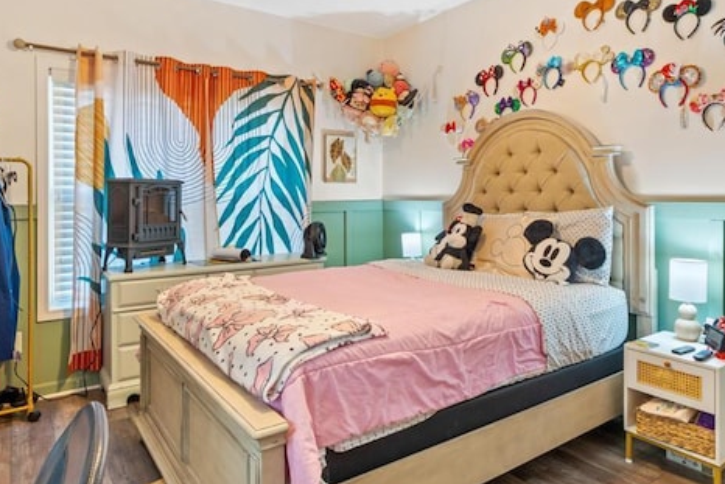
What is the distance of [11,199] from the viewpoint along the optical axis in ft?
10.5

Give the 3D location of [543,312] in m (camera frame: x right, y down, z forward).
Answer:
(0.78, 0.30, 2.20)

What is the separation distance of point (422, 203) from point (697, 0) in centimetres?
231

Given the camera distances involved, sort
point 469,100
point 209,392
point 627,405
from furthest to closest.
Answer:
point 469,100, point 627,405, point 209,392

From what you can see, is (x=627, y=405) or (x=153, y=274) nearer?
(x=627, y=405)

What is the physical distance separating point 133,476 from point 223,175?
2067 mm

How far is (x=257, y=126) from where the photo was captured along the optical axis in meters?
3.91

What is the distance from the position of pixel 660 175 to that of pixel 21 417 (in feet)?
12.4

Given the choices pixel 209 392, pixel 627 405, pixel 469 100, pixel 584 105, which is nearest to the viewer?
pixel 209 392

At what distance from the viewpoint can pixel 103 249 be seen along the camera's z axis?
3349mm

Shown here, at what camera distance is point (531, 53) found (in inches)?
130

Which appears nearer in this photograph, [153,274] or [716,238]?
[716,238]

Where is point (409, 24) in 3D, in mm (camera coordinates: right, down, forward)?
(402, -1827, 4256)

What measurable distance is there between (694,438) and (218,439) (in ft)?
6.32

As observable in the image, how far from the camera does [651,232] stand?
8.57 feet

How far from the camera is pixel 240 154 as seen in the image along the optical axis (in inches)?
152

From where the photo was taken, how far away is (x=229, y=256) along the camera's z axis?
3.56 m

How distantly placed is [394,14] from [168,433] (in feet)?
11.0

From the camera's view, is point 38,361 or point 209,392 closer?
point 209,392

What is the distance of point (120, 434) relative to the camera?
9.20 ft

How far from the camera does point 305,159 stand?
4110 millimetres

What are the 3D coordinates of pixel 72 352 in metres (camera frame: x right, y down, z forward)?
(-1.80, 0.68, 3.35)

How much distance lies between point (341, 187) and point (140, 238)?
1.77 meters
